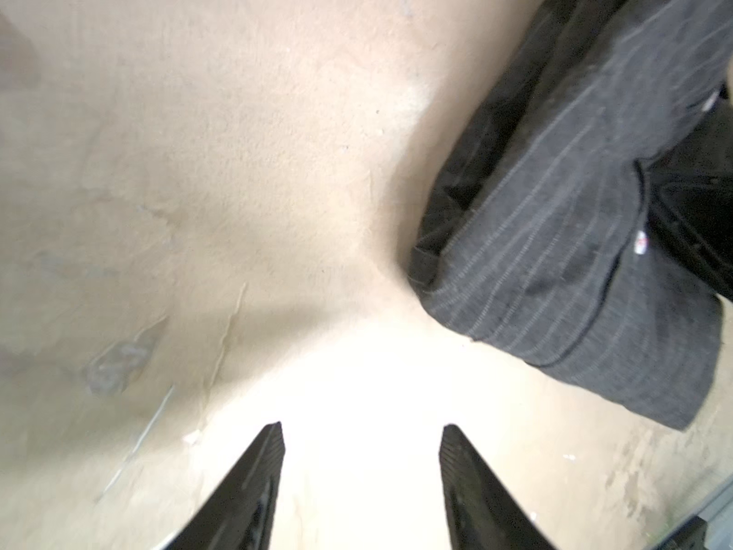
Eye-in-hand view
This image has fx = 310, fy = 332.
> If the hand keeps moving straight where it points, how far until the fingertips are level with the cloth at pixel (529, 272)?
5.6 centimeters
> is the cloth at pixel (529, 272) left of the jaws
no
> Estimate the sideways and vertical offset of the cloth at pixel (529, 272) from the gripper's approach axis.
right: 7.5 centimeters and up: 2.6 centimeters
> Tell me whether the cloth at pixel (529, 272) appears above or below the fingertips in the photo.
above
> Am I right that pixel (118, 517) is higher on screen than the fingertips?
no
